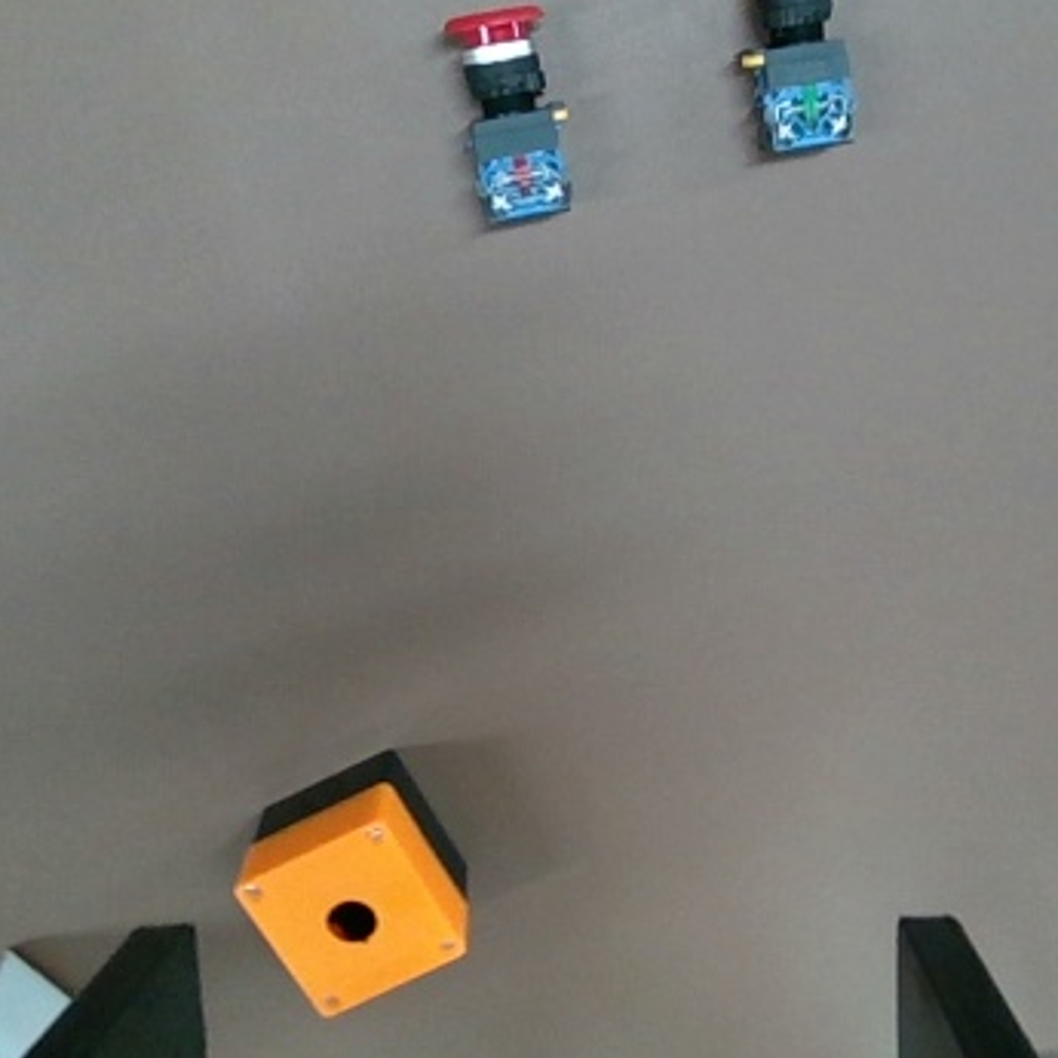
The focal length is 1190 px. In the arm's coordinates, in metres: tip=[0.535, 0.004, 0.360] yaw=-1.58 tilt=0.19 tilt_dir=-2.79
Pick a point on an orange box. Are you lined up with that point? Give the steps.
Orange box: pixel (351, 881)
Where the gripper would land: (534, 408)
Error right in the image: about -0.085 m
Error up in the image: about -0.189 m
Image right, in the arm's axes = (cos(yaw), sin(yaw)) = (cos(-1.58), sin(-1.58)) = (-0.009, -1.000)
Image up, in the arm's axes = (-sin(yaw), cos(yaw)) = (1.000, -0.009)
Move = error right * image right + error up * image up = -0.085 * (-0.009, -1.000) + (-0.189) * (1.000, -0.009) = (-0.188, 0.087) m
Goal = tip + move = (0.535, 0.004) + (-0.188, 0.087) = (0.347, 0.091) m
Length of the move = sqrt((-0.188)^2 + 0.087^2) = 0.207 m
Lined up (within 0.02 m)? 0.207 >= 0.02, so no
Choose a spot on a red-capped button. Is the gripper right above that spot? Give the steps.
Red-capped button: pixel (513, 23)
Where the gripper would land: (534, 408)
Error right in the image: about -0.002 m
Error up in the image: about 0.152 m
Image right, in the arm's axes = (cos(yaw), sin(yaw)) = (cos(-1.58), sin(-1.58)) = (-0.009, -1.000)
Image up, in the arm's axes = (-sin(yaw), cos(yaw)) = (1.000, -0.009)
Move = error right * image right + error up * image up = -0.002 * (-0.009, -1.000) + 0.152 * (1.000, -0.009) = (0.152, 0.001) m
Goal = tip + move = (0.535, 0.004) + (0.152, 0.001) = (0.687, 0.005) m
Length of the move = sqrt(0.152^2 + 0.001^2) = 0.152 m
Lined up (within 0.02 m)? 0.152 >= 0.02, so no
